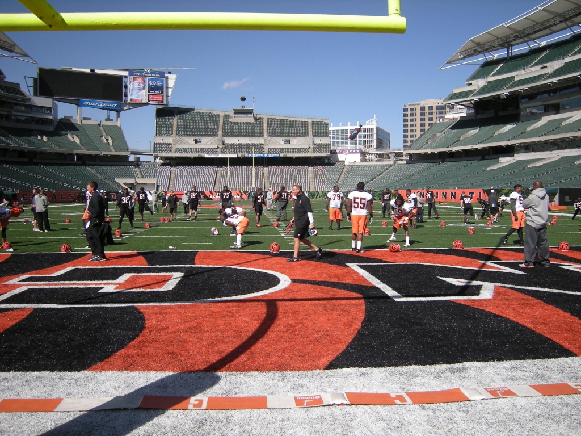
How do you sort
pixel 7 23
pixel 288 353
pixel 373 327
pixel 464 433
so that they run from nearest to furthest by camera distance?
pixel 464 433 < pixel 7 23 < pixel 288 353 < pixel 373 327

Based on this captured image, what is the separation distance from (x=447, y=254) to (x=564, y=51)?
146 feet

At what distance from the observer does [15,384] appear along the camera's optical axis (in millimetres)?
3781

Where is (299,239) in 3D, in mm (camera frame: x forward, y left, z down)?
(10141, -211, 525)

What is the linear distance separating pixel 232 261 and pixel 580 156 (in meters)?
39.7

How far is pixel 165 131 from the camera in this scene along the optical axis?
221ft

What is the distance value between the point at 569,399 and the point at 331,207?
1387 cm

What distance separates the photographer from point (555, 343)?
478 cm

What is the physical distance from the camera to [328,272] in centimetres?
870

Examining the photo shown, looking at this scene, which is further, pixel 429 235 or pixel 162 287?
pixel 429 235

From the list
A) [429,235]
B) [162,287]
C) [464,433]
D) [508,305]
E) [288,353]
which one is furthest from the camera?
[429,235]

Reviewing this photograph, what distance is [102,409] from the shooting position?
11.1 feet

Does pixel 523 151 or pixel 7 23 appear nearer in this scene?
pixel 7 23

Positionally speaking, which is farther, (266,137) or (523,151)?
(266,137)

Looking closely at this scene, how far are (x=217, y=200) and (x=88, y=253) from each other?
1644 inches

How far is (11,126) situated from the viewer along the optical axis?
182ft

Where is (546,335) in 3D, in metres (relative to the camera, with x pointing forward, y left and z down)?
(5.02, -3.04, 1.40)

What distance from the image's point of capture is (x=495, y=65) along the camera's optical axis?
5322 cm

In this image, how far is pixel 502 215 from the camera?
2547cm

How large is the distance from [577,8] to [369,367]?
49394 millimetres

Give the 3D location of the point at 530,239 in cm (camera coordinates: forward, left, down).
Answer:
(894, -509, 46)

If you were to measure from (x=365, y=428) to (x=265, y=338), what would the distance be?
2.04m

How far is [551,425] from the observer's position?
10.3ft
